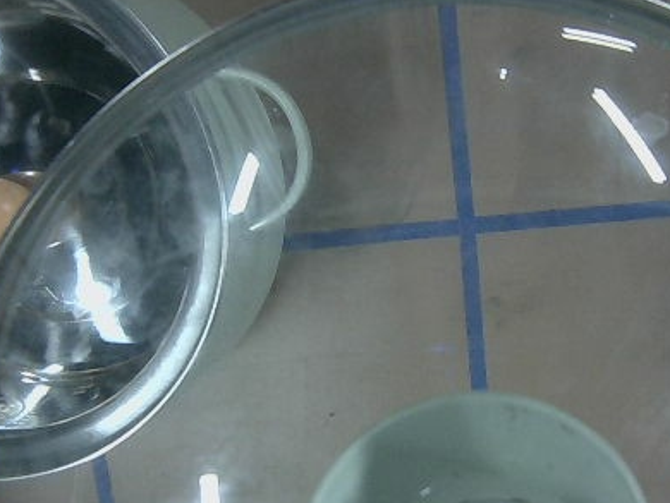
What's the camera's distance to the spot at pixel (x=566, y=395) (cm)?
46.6 cm

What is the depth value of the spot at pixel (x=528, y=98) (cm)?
43.6 cm

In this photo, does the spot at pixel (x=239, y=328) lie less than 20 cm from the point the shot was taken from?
no

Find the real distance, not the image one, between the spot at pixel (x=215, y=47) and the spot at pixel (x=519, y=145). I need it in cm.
28.6 cm

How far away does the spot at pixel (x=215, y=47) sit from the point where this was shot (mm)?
190 mm

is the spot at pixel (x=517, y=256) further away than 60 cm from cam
no

